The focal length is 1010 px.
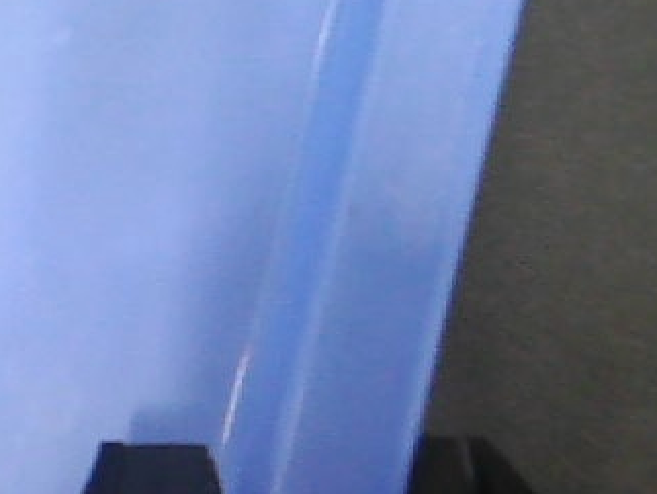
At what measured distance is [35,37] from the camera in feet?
0.486

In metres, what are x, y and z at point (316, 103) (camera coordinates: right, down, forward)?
(-0.002, -0.022, 0.154)

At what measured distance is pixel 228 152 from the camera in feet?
0.503

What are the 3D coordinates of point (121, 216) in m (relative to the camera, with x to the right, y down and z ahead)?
(-0.031, -0.005, 0.150)

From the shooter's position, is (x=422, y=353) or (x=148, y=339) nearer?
(x=422, y=353)

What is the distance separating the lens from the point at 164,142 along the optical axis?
15.1cm

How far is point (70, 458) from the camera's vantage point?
5.90 inches

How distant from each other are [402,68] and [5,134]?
65 mm

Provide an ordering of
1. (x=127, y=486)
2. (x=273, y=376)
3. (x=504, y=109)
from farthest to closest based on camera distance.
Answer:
1. (x=504, y=109)
2. (x=273, y=376)
3. (x=127, y=486)

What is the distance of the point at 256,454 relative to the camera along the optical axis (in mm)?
114

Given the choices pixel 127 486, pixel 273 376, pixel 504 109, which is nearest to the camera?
pixel 127 486

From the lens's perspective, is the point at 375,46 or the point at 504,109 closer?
the point at 375,46

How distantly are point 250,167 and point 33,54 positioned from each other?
1.42 inches

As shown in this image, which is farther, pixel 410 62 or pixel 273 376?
pixel 273 376

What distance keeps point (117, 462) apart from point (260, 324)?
0.161ft

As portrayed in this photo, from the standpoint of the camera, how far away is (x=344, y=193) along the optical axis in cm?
11.4

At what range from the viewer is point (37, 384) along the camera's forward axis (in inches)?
5.85

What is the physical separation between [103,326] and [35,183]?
2.3 centimetres

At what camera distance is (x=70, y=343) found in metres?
0.149

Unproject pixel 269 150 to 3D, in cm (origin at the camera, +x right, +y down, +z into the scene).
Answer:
(-0.9, -1.5, 15.5)

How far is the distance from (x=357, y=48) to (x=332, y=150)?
2.1 centimetres

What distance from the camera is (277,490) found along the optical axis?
0.333 ft
